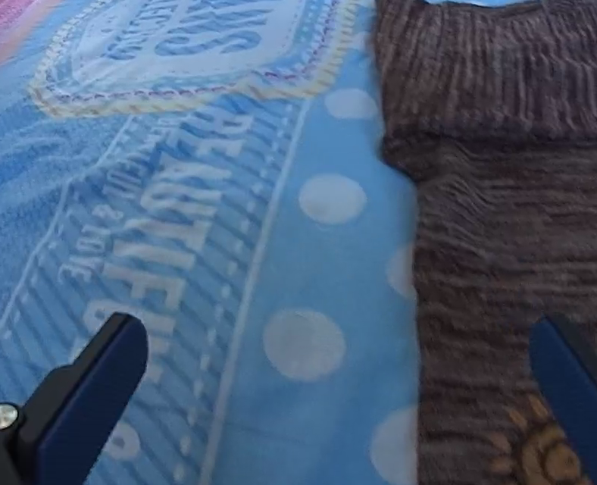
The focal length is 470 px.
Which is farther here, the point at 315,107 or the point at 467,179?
the point at 315,107

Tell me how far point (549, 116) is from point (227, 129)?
0.178 m

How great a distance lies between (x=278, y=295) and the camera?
0.600ft

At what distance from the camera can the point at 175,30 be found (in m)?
0.355

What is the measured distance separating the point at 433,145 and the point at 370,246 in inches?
2.40

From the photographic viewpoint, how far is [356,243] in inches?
7.54

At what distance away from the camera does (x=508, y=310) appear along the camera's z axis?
15.9cm

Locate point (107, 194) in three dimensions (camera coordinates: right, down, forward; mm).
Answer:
(-103, -23, 234)

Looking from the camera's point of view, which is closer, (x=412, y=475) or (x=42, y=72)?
(x=412, y=475)

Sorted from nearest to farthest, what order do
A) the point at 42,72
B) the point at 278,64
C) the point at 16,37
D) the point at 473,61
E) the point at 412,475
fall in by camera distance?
the point at 412,475, the point at 473,61, the point at 278,64, the point at 42,72, the point at 16,37

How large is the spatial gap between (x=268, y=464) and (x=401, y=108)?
0.569 ft

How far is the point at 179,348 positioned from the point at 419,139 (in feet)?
0.467

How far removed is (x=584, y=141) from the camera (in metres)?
0.204

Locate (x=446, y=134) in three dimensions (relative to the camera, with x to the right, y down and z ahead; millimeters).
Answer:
(71, -51, 210)

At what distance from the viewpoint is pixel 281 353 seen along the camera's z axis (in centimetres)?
16.7

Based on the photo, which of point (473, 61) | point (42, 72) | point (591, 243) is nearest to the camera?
point (591, 243)

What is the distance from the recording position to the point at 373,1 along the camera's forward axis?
331 mm

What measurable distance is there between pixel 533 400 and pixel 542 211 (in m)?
0.088

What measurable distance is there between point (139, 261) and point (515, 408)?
0.165 m

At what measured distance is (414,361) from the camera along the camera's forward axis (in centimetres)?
15.6

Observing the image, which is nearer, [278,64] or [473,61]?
[473,61]

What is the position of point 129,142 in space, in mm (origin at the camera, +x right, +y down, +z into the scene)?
(-103, -57, 261)

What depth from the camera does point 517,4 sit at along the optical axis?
0.959 ft
